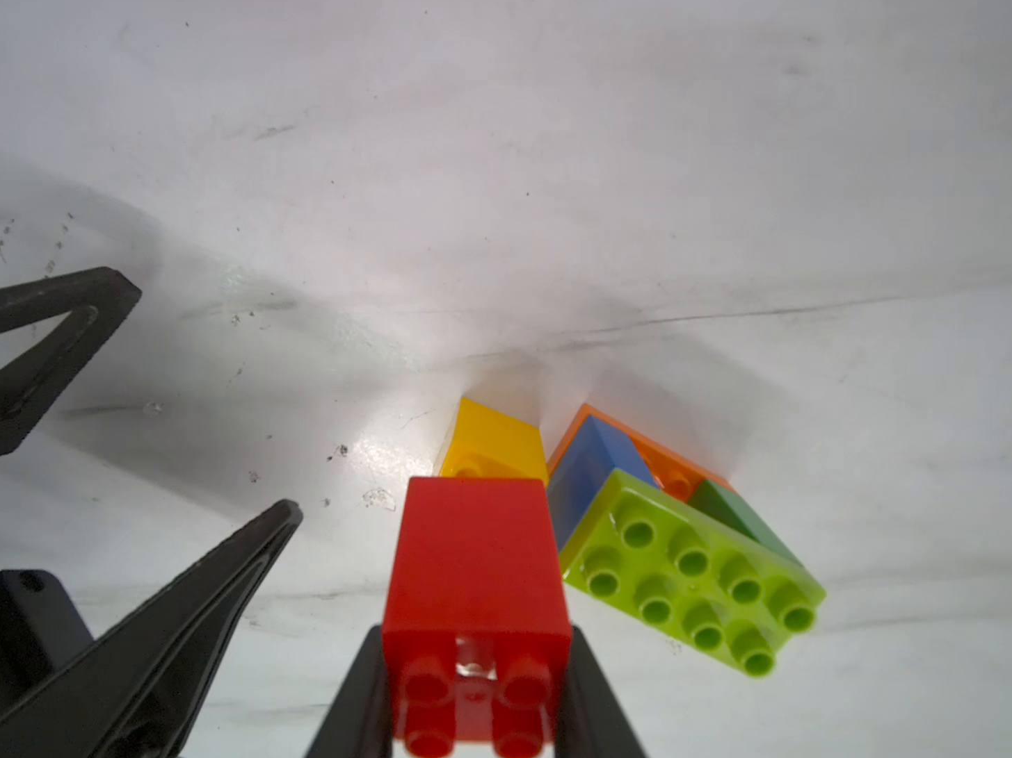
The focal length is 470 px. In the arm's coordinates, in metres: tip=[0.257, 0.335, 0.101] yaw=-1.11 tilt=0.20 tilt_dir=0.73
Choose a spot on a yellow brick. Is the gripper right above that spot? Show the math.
Yellow brick: pixel (494, 443)
Going straight down, the gripper lands at: (475, 662)
Gap right in the image ≈ 0.002 m
Gap up in the image ≈ 0.020 m
Image right, in the arm's axes = (cos(yaw), sin(yaw)) = (cos(-1.11), sin(-1.11)) = (0.445, -0.896)
Image up, in the arm's axes = (-sin(yaw), cos(yaw)) = (0.896, 0.445)
Move = gap right * image right + gap up * image up = 0.002 * (0.445, -0.896) + 0.020 * (0.896, 0.445) = (0.019, 0.007) m
New position = tip + move = (0.257, 0.335) + (0.019, 0.007) = (0.276, 0.342) m
Length of the move = sqrt(0.019^2 + 0.007^2) = 0.02025 m
Lined up (within 0.02 m)? 0.02025 >= 0.02, so no
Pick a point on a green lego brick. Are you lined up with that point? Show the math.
Green lego brick: pixel (652, 556)
Going straight down, the gripper lands at: (475, 662)
Gap right in the image ≈ 0.044 m
Gap up in the image ≈ 0.004 m
Image right, in the arm's axes = (cos(yaw), sin(yaw)) = (cos(-1.11), sin(-1.11)) = (0.445, -0.896)
Image up, in the arm's axes = (-sin(yaw), cos(yaw)) = (0.896, 0.445)
Move = gap right * image right + gap up * image up = 0.044 * (0.445, -0.896) + 0.004 * (0.896, 0.445) = (0.023, -0.038) m
New position = tip + move = (0.257, 0.335) + (0.023, -0.038) = (0.280, 0.297) m
Length of the move = sqrt(0.023^2 + (-0.038)^2) = 0.044 m
Lined up (within 0.02 m)? 0.044 >= 0.02, so no
